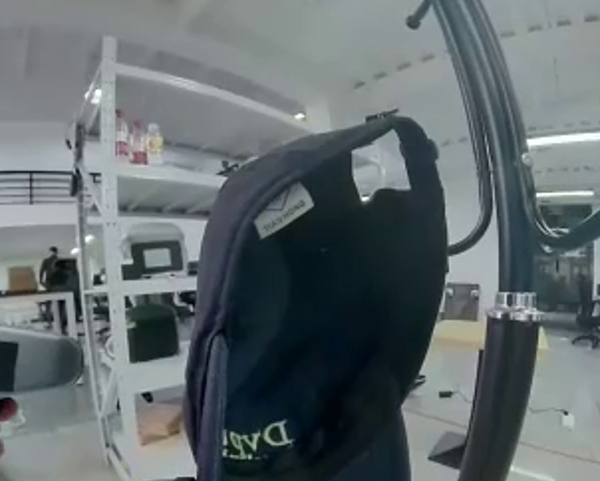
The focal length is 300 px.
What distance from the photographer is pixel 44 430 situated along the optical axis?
955mm

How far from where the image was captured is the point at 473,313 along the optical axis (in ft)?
14.69

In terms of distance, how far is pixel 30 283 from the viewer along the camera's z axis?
5.108ft

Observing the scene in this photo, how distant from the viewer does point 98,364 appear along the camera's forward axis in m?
1.17

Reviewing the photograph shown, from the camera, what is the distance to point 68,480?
876mm

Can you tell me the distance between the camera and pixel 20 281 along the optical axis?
1508 mm

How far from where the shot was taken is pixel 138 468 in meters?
0.78

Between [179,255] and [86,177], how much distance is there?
57.5cm

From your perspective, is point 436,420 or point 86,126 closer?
point 86,126

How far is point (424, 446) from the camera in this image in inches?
62.28

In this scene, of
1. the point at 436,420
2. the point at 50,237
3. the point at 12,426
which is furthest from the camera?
the point at 50,237

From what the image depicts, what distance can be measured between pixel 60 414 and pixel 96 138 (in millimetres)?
1633

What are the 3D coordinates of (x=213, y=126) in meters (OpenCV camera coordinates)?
(-0.427, -0.629, 1.606)

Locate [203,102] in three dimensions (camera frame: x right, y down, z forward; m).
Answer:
(-0.398, -0.650, 1.346)

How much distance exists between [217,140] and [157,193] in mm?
658

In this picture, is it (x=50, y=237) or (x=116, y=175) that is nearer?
(x=116, y=175)

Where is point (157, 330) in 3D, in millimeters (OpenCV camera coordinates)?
(-623, 387, 1191)

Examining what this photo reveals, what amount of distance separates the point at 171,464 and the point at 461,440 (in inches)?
68.55

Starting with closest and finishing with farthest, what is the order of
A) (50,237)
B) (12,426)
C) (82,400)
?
(12,426) < (82,400) < (50,237)

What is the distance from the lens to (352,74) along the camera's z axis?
301.6 centimetres

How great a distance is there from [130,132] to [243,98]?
596 mm

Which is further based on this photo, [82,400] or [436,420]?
[436,420]

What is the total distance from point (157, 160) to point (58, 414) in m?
1.56
